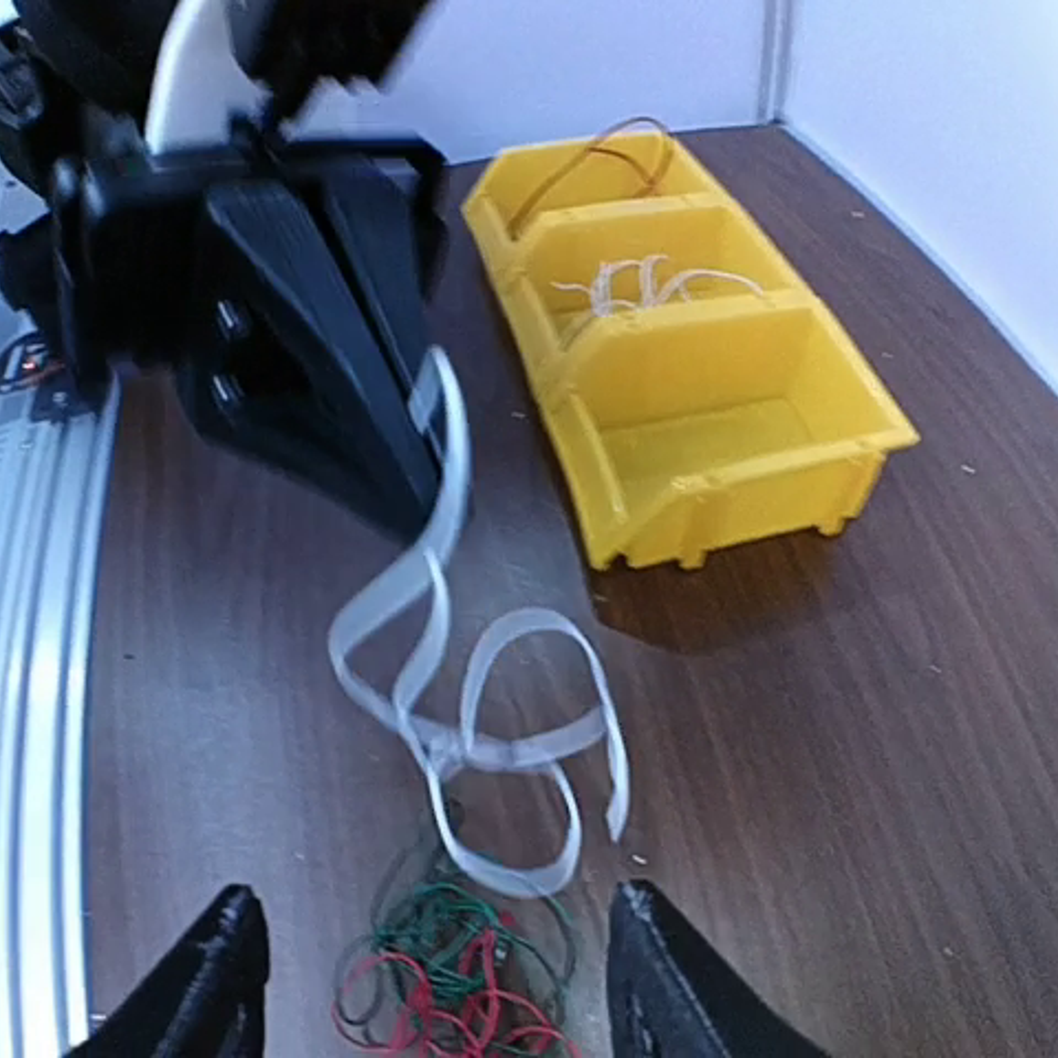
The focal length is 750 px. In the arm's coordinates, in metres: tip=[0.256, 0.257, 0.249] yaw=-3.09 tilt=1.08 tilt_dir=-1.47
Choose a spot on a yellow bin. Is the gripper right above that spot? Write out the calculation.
Yellow bin: at (715, 417)
Where the gripper would land: (499, 991)
Gap right in the picture ≈ 0.158 m
Gap up in the picture ≈ 0.314 m
Picture right, in the arm's axes = (cos(yaw), sin(yaw)) = (cos(-3.09), sin(-3.09)) = (-0.999, -0.052)
Picture up, in the arm's axes = (-sin(yaw), cos(yaw)) = (0.052, -0.999)
Move = gap right * picture right + gap up * picture up = 0.158 * (-0.999, -0.052) + 0.314 * (0.052, -0.999) = (-0.142, -0.322) m
New position = tip + move = (0.256, 0.257) + (-0.142, -0.322) = (0.114, -0.065) m
Length of the move = sqrt((-0.142)^2 + (-0.322)^2) = 0.352 m
Lined up (within 0.02 m)? 0.352 >= 0.02, so no
